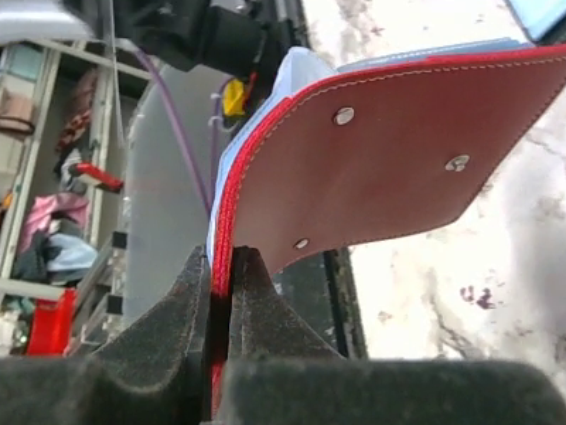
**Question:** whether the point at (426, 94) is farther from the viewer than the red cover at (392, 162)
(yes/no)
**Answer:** no

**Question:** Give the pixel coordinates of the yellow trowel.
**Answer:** yellow trowel not visible

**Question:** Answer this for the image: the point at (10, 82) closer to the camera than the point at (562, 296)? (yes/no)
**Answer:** no

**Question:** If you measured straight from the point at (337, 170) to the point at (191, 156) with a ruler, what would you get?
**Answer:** 21.9 inches

